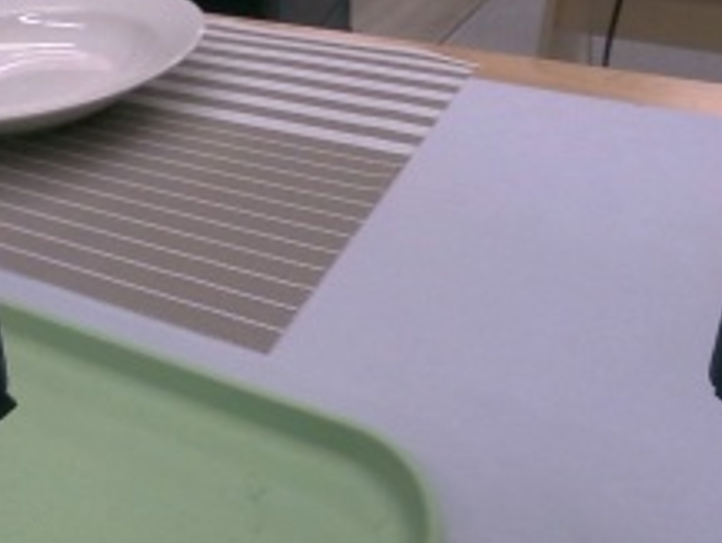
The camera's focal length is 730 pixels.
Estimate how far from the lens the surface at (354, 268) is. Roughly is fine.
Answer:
29 cm
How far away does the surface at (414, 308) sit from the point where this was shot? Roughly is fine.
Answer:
27 cm
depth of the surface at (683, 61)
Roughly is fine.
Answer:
144 cm
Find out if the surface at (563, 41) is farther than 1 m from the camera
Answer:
yes
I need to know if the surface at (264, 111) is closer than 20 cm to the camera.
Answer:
no
